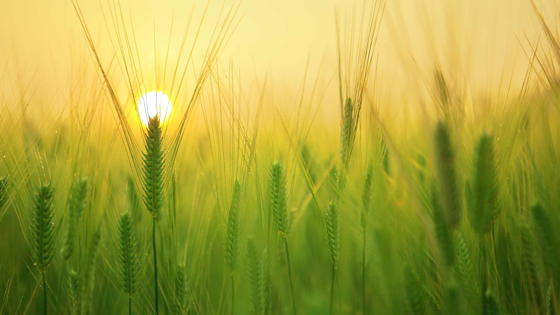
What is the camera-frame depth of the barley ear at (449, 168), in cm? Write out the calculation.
Edge pixels: (440, 121), (453, 228)
Real size parallel to the image plane ≈ 7.6 cm
Size in the image = √((453 - 440)² + (228 - 121)²) = 108 px
Focal length ≈ 970 px
Depth = focal length × real size / size in the image = 970 × 7.6 / 108 = 68.3 cm
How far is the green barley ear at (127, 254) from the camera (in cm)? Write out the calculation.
Edge pixels: (124, 212), (131, 297)
Real size parallel to the image plane ≈ 6.3 cm
Size in the image = √((131 - 124)² + (297 - 212)²) = 85 px
Depth = focal length × real size / size in the image = 970 × 6.3 / 85 = 71.9 cm
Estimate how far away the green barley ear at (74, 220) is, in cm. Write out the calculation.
Edge pixels: (80, 179), (69, 257)
Real size parallel to the image plane ≈ 6.0 cm
Size in the image = √((80 - 69)² + (257 - 179)²) = 79 px
Depth = focal length × real size / size in the image = 970 × 6.0 / 79 = 73.7 cm
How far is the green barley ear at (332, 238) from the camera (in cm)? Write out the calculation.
Edge pixels: (335, 202), (335, 269)
Real size parallel to the image plane ≈ 5.0 cm
Size in the image = 269 - 202 = 67 px
Depth = focal length × real size / size in the image = 970 × 5.0 / 67 = 72.4 cm
